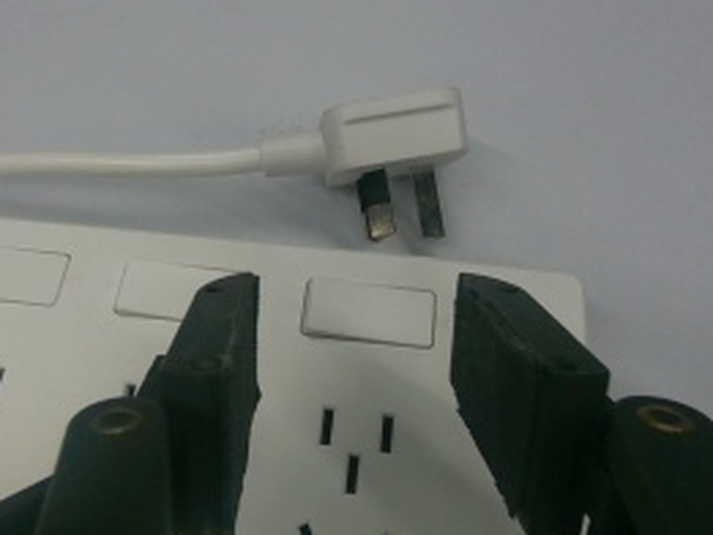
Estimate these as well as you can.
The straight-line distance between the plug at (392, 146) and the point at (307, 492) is 8.2 centimeters.
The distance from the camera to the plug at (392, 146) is 14.7 centimeters.
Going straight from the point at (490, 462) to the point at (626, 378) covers 8.7 centimeters.
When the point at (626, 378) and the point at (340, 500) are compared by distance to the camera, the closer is the point at (340, 500).
